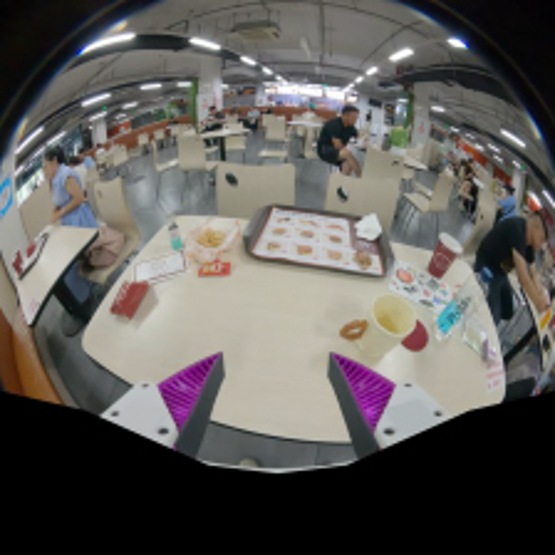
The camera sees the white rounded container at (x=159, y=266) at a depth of 21.3 inches.
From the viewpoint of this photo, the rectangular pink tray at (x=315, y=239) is 24.9 inches away.
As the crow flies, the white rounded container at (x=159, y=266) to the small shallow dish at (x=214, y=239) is 6.9 inches.
